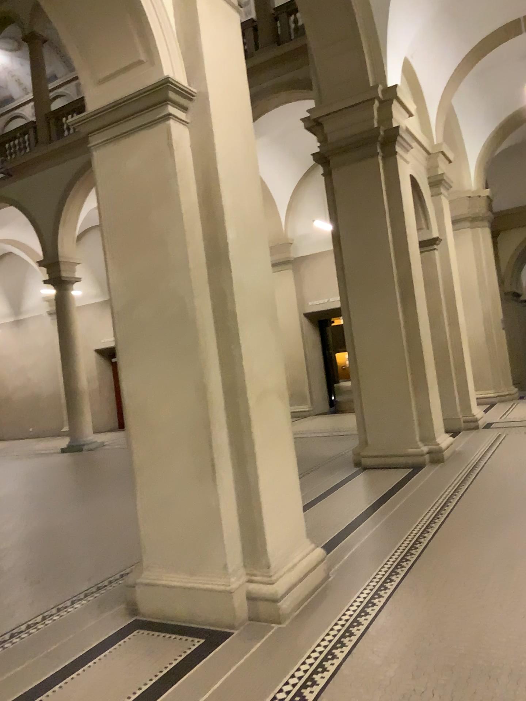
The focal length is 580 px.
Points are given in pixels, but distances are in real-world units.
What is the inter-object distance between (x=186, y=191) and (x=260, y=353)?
3.59ft

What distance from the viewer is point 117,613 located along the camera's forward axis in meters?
3.72

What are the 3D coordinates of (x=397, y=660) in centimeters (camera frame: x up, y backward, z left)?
(-148, -273, -63)

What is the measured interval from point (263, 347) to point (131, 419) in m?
0.96

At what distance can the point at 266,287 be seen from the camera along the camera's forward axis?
12.7 feet

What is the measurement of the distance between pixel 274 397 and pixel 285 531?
84 centimetres

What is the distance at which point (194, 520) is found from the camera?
353 cm

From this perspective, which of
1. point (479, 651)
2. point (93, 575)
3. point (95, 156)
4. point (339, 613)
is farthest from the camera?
point (93, 575)

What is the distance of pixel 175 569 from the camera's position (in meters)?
3.59

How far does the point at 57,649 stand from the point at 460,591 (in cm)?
231

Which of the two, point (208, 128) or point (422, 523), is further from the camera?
point (422, 523)

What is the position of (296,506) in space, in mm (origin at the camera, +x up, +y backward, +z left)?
(-1080, -3852, -225)

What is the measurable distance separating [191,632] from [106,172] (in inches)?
112

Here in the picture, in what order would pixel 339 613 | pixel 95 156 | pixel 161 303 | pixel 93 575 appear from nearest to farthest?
pixel 339 613
pixel 161 303
pixel 95 156
pixel 93 575

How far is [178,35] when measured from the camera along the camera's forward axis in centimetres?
363

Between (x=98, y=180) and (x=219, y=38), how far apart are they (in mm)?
1212

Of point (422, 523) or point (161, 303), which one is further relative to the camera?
point (422, 523)

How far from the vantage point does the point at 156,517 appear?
12.0ft

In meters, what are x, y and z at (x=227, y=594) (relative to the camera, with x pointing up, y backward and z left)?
(-1.46, -3.39, 0.20)

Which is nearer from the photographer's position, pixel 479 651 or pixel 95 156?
pixel 479 651

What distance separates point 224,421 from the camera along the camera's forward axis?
3543mm

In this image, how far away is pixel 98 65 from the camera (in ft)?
12.1

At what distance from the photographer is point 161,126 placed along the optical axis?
358 centimetres
